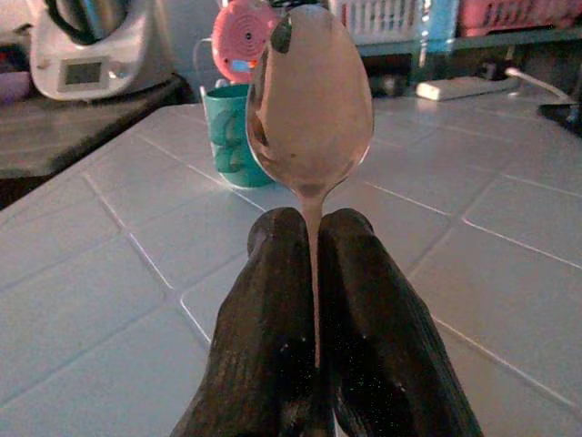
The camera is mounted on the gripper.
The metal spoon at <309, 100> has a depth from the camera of 11.6 cm.
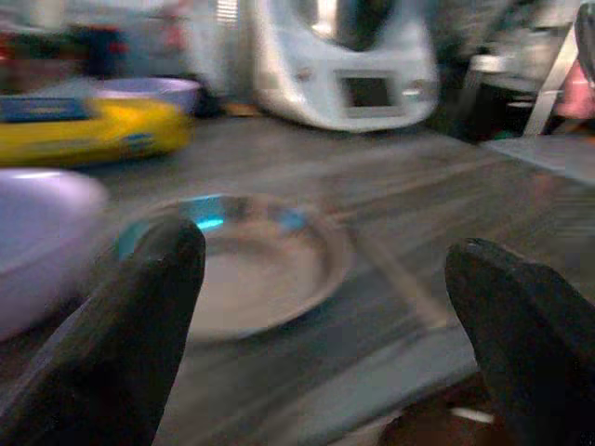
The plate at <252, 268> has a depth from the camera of 26.4 cm.
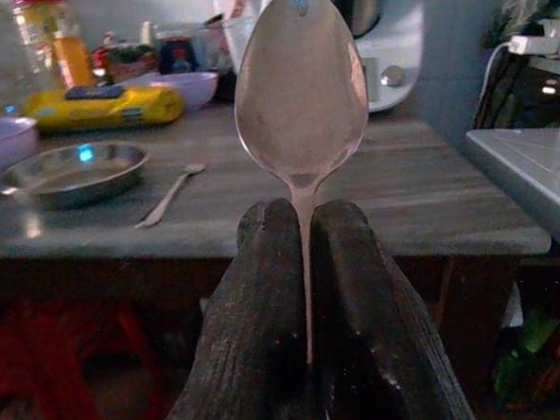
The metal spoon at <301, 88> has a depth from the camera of 11.8 cm.
